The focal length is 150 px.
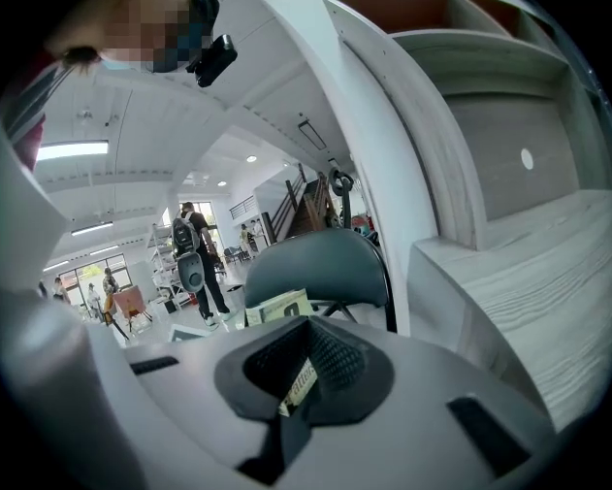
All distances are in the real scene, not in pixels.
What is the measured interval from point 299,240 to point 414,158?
1.116 feet

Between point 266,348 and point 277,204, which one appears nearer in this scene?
point 266,348

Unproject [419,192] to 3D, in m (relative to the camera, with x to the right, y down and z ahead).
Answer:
(0.225, -0.103, 0.237)

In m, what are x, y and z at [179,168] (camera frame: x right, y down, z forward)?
(-2.432, -1.457, 2.096)

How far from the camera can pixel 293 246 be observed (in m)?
0.416

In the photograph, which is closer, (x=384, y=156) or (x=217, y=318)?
(x=384, y=156)

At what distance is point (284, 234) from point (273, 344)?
431.0 centimetres

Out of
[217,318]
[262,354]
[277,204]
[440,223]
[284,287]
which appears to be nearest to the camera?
[262,354]

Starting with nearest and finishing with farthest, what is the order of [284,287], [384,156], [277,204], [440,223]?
1. [440,223]
2. [384,156]
3. [284,287]
4. [277,204]

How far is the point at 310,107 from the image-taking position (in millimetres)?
1946

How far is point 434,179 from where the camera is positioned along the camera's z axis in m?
0.183

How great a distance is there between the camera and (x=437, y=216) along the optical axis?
0.704 ft

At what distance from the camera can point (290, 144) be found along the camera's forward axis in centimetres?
285.8

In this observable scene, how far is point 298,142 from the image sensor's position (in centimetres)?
297.0

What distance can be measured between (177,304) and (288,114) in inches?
164.81

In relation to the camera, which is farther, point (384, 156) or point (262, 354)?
point (384, 156)

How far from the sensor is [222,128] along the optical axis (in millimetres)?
1579

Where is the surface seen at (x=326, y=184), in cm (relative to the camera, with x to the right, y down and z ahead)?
(70.2, -207.9, 479.2)

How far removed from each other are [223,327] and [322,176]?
4955 mm

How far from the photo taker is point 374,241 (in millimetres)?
2040

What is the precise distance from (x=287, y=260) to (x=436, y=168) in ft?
1.286

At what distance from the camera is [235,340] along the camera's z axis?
6.5 cm

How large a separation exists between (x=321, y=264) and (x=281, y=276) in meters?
0.129
